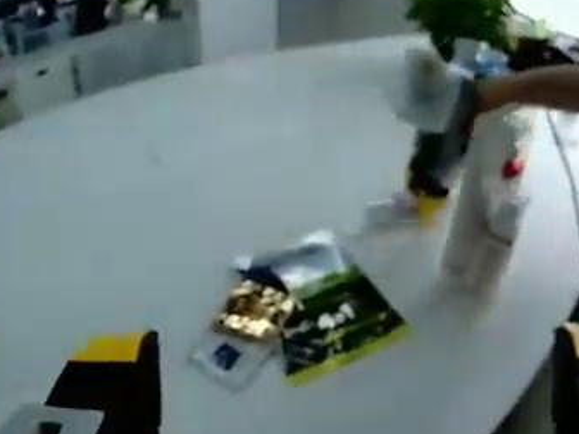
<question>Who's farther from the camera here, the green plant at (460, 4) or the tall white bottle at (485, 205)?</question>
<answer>My answer is the green plant.</answer>
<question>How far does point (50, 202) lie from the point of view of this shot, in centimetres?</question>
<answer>Depth: 50.2 cm.</answer>
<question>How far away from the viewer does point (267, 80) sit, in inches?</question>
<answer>Depth: 36.6 in.</answer>
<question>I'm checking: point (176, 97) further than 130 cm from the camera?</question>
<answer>no</answer>
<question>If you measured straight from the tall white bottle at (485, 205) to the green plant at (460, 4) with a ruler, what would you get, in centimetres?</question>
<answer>Roughly 86.2 cm.</answer>
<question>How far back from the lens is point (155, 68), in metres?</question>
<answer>I'd say 1.097 m.</answer>
